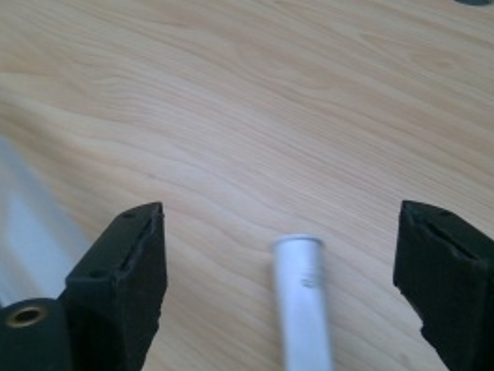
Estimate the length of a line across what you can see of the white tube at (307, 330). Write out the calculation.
Real size ≈ 2.0 cm
Edge pixels: (281, 333), (327, 328)
Size in pixels = √((327 - 281)² + (333 - 328)²) = 46 px
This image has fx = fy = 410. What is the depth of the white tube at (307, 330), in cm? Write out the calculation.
Depth = focal length · real size / size in pixels = 410 · 2.0 / 46 = 17.8 cm
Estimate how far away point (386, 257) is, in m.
0.212
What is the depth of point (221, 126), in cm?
26.1
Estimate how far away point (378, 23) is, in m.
0.306
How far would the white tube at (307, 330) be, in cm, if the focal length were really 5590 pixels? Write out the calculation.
Depth = focal length · real size / size in pixels = 5590 · 2.0 / 46 = 243.0 cm
